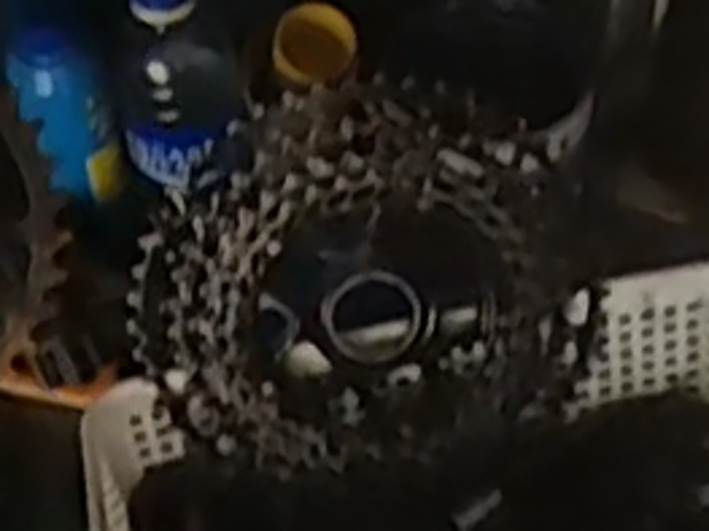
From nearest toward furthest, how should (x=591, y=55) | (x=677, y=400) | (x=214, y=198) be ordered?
(x=214, y=198) < (x=677, y=400) < (x=591, y=55)

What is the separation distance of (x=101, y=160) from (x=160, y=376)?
0.501 ft

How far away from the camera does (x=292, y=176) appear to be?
621 millimetres

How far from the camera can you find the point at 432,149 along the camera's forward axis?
0.629 metres

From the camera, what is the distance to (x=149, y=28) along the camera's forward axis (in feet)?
2.339

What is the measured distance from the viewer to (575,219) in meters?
0.647

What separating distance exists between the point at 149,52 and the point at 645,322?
259mm

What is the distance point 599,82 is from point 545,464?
0.214 meters

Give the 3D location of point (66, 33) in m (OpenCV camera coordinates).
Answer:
(-0.134, -0.108, 0.702)

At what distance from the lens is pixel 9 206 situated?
493mm

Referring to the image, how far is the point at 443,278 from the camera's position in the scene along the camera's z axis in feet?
2.109

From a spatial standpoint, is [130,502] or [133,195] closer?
[130,502]

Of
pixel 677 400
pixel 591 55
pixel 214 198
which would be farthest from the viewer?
pixel 591 55

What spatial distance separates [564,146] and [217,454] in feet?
0.750

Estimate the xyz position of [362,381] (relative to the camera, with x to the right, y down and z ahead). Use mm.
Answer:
(3, 50, 663)

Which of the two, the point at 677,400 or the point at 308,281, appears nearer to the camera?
the point at 308,281

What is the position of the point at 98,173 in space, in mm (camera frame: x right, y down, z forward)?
(-129, -46, 762)

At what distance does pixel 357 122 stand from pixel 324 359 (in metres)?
0.105

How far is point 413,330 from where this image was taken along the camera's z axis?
657 mm

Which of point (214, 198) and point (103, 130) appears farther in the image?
point (103, 130)

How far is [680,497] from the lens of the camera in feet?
2.220

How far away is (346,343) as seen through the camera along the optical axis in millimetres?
654

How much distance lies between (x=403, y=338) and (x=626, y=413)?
0.117 meters
